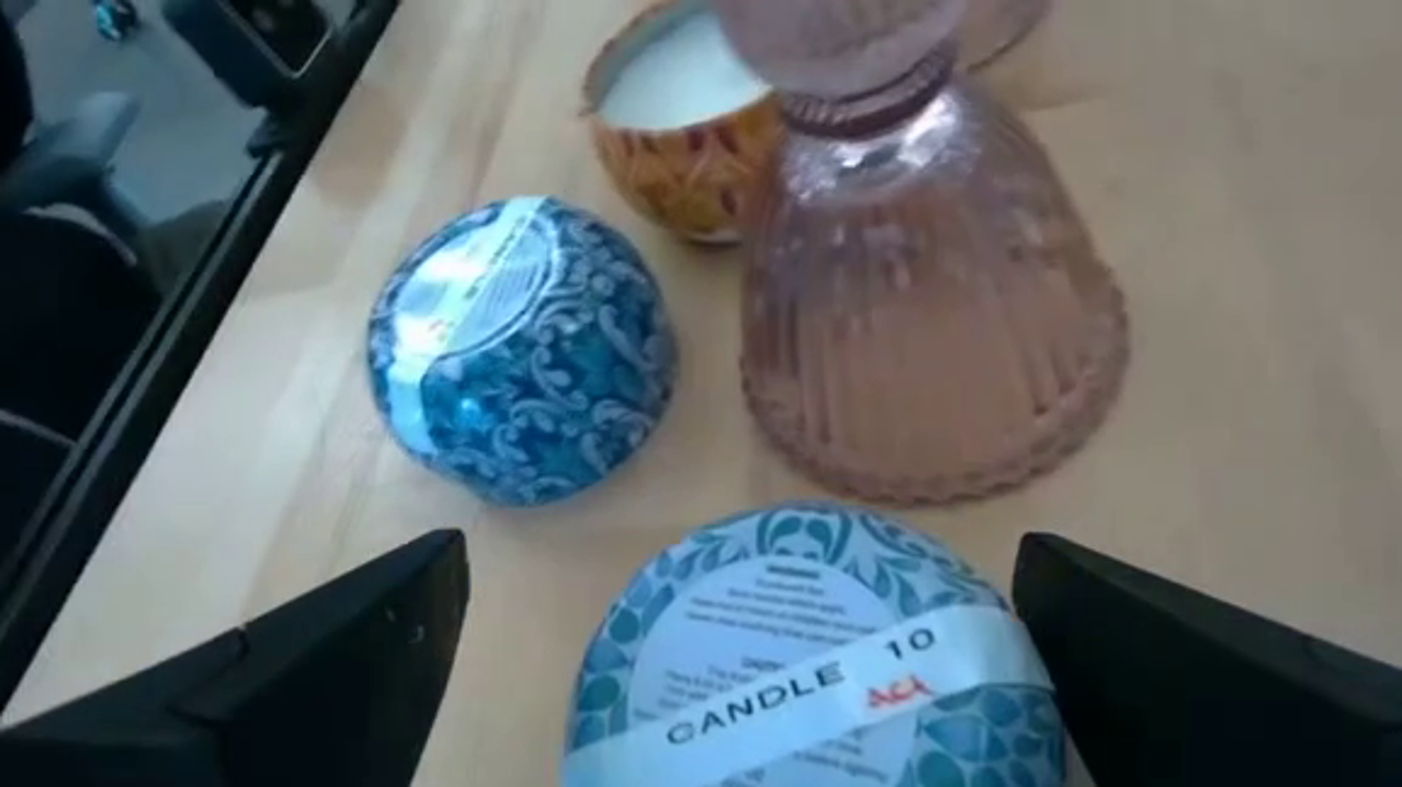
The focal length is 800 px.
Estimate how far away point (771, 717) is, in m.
0.080
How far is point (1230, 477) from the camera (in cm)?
11.7
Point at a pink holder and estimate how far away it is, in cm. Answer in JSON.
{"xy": [931, 278], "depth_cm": 11.5}
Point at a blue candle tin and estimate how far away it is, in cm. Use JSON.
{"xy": [807, 695], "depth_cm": 8.0}
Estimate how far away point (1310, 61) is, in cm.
15.3
